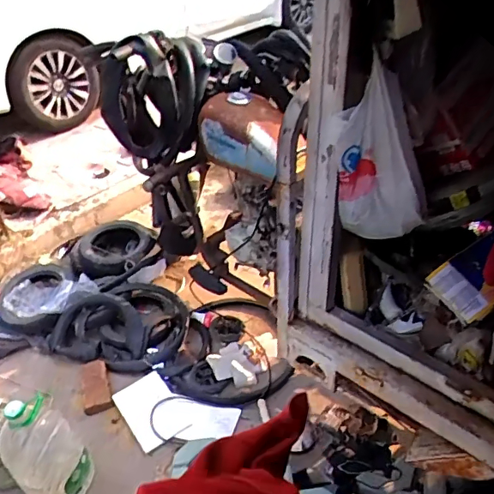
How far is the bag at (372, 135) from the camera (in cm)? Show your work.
Edge pixels: (374, 51), (396, 237)
Actual size ≈ 40.7 cm
Size in the image = √((396 − 374)² + (237 − 51)²) = 187 px
Focal length ≈ 490 px
Depth = focal length × actual size / size in the image = 490 × 40.7 / 187 = 106.6 cm
